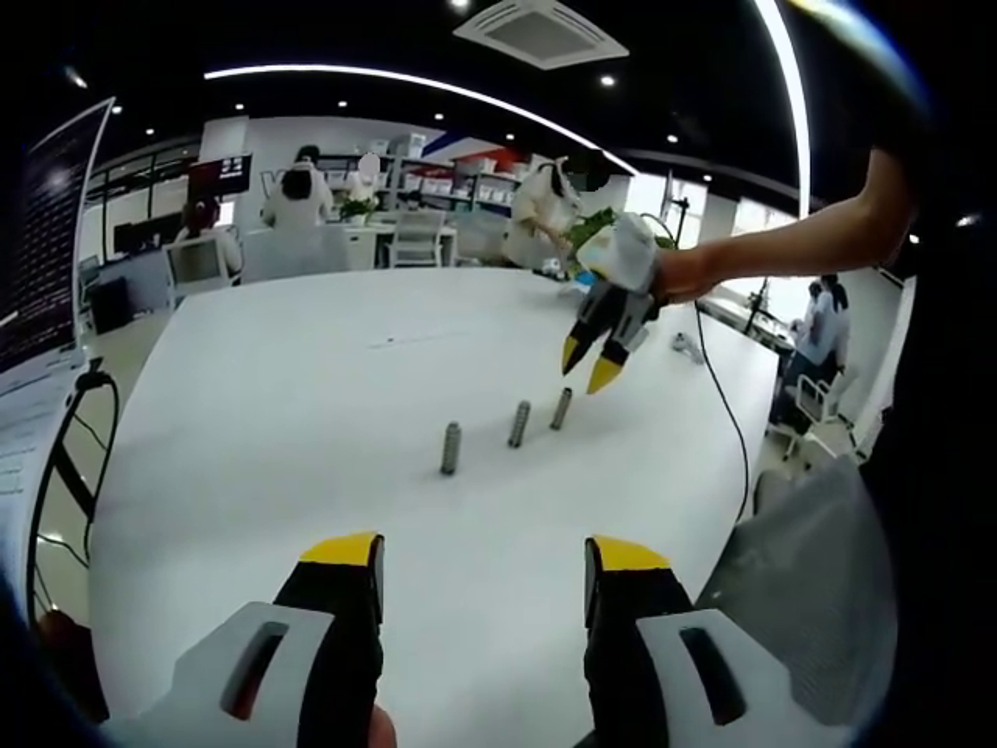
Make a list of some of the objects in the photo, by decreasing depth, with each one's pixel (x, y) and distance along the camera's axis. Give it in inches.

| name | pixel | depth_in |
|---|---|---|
| green potted plant | [352, 211] | 117.6 |
| white office chair | [416, 240] | 112.4 |
| white office chair | [274, 253] | 35.9 |
| small metal part | [683, 343] | 32.7 |
| small metal part | [522, 413] | 13.9 |
| small metal part | [452, 440] | 11.8 |

